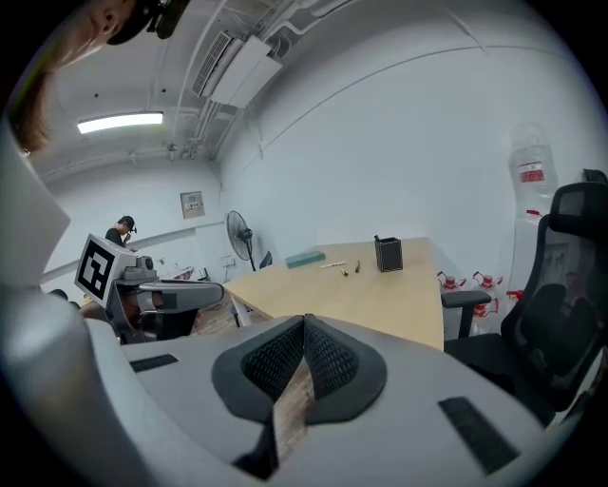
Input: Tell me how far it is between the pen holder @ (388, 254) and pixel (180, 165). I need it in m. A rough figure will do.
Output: 3.8
